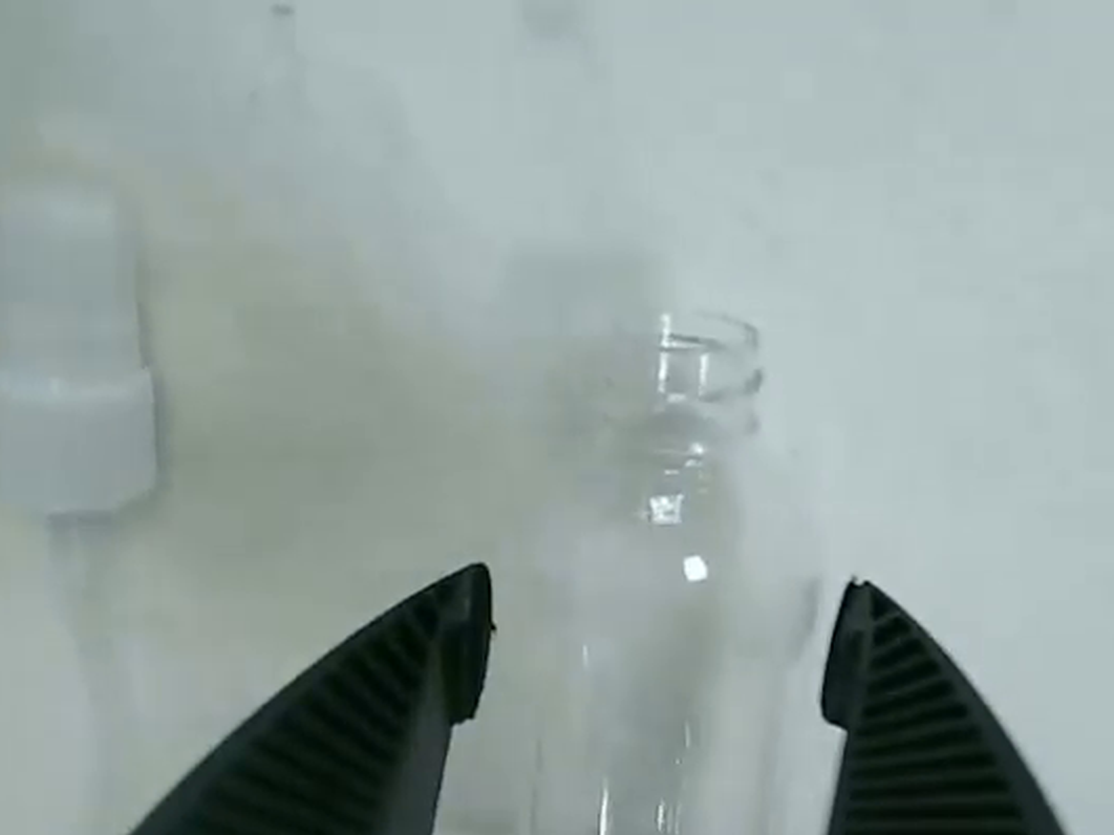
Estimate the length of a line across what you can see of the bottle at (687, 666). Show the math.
Actual size ≈ 3.8 cm
Edge pixels: (563, 654), (785, 676)
Apparent size = √((785 − 563)² + (676 − 654)²) = 223 px
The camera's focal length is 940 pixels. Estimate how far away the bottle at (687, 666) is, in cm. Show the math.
Distance from the camera = focal length × actual size / apparent size = 940 × 3.8 / 223 = 16.0 cm
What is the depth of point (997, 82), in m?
0.124
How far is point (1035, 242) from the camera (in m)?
0.132
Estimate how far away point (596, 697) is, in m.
0.163
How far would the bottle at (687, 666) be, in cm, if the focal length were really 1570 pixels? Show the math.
Distance from the camera = focal length × actual size / apparent size = 1570 × 3.8 / 223 = 26.8 cm
